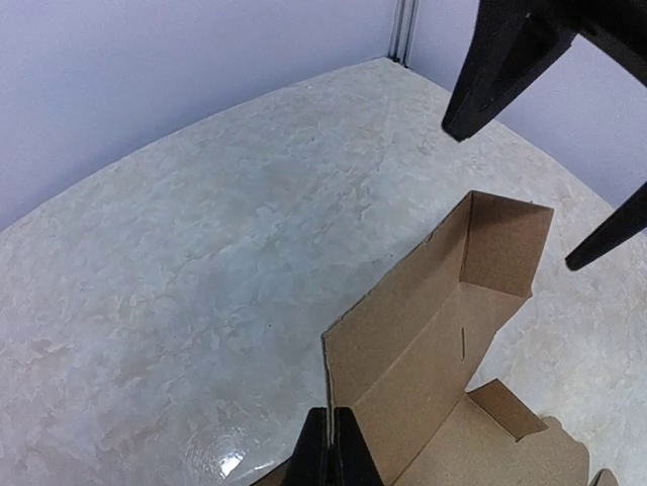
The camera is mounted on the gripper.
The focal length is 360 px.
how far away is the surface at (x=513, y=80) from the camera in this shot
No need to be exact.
Approx. 3 in
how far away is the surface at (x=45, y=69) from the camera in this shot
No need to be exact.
Approx. 11 in
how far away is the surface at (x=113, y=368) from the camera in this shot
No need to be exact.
Approx. 10 in
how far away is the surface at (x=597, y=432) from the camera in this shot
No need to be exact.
Approx. 9 in
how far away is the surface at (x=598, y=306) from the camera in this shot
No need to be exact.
Approx. 12 in
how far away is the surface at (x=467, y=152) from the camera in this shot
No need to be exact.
Approx. 17 in
